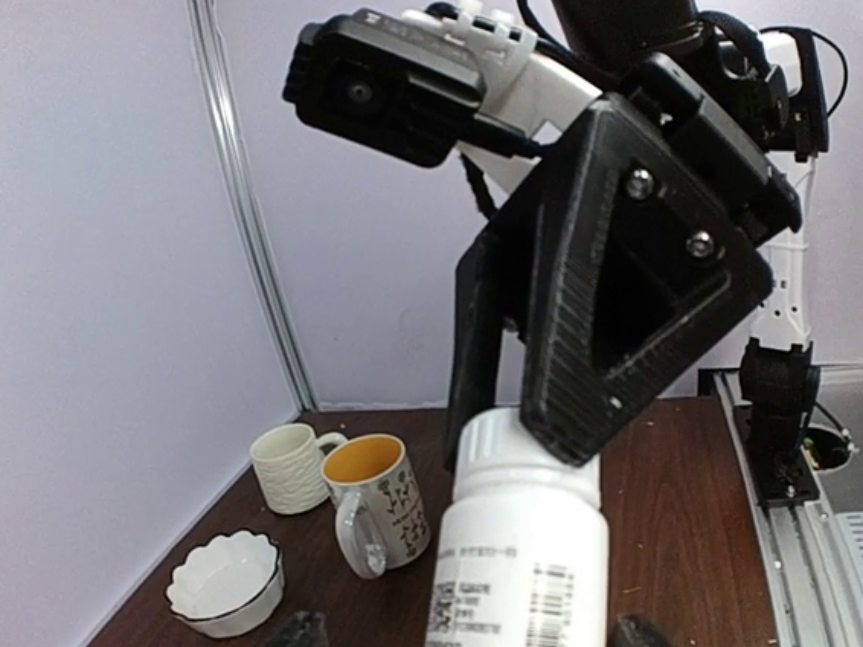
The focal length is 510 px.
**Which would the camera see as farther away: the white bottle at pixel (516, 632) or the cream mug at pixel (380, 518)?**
The cream mug

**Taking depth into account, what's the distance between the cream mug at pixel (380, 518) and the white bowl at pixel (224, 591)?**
21.4 cm

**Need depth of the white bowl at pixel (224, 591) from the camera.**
49.6 cm

